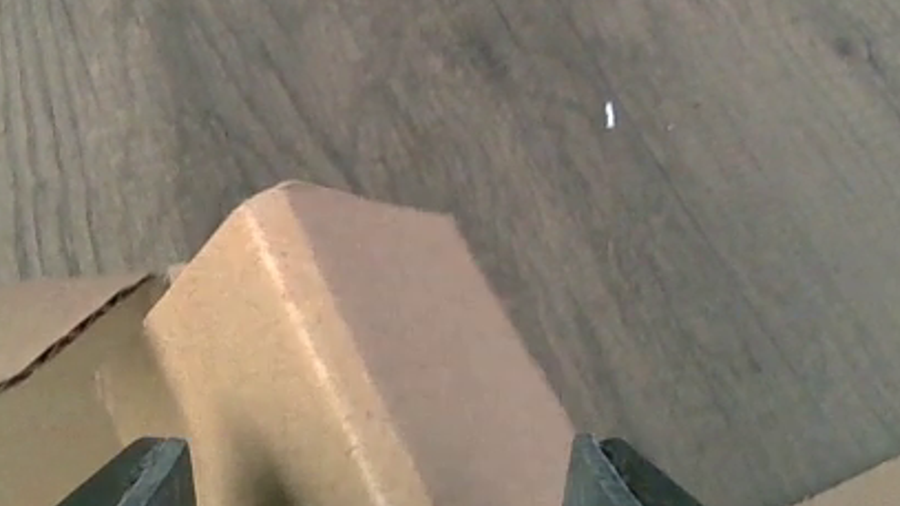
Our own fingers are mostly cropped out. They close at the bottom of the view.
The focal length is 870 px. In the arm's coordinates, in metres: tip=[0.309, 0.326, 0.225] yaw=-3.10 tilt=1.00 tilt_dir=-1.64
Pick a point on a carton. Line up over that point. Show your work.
Carton: pixel (348, 443)
Going straight down, the gripper lands at: (379, 488)
Gap right in the picture ≈ -0.004 m
Gap up in the picture ≈ 0.004 m
Picture right, in the arm's axes = (cos(yaw), sin(yaw)) = (cos(-3.10), sin(-3.10)) = (-0.999, -0.042)
Picture up, in the arm's axes = (-sin(yaw), cos(yaw)) = (0.042, -0.999)
Move = gap right * picture right + gap up * picture up = -0.004 * (-0.999, -0.042) + 0.004 * (0.042, -0.999) = (0.004, -0.004) m
New position = tip + move = (0.309, 0.326) + (0.004, -0.004) = (0.313, 0.322) m
Length of the move = sqrt(0.004^2 + (-0.004)^2) = 0.006 m
Already lined up (within 0.02 m)? 0.006 < 0.02, so yes
